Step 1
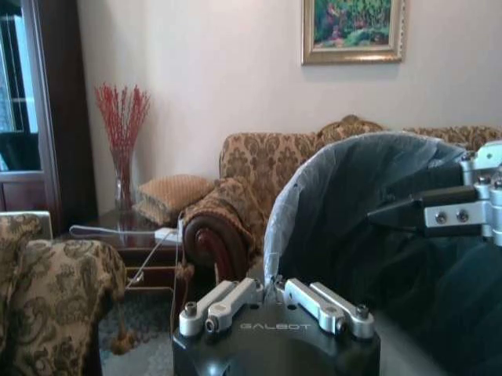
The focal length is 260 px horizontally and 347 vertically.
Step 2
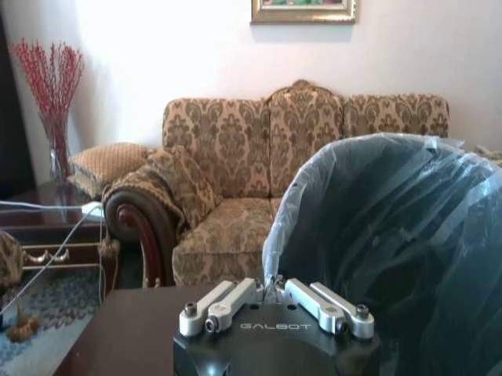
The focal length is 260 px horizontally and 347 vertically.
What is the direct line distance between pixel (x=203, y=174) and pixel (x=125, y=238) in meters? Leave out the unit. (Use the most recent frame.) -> 0.55
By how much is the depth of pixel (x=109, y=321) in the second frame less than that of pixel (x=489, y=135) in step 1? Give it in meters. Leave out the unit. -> 1.08
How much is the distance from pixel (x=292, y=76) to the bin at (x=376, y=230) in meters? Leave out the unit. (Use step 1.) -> 2.03
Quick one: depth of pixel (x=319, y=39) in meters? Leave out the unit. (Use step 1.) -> 2.09
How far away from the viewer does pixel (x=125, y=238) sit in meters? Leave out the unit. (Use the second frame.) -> 1.29
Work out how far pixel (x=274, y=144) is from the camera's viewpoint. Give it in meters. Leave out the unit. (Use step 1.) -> 1.90
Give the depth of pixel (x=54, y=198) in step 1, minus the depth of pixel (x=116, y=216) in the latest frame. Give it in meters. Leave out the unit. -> 0.60
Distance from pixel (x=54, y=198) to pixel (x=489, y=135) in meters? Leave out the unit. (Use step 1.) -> 3.18
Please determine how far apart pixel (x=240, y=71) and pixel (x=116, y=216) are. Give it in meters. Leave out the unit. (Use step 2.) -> 1.25
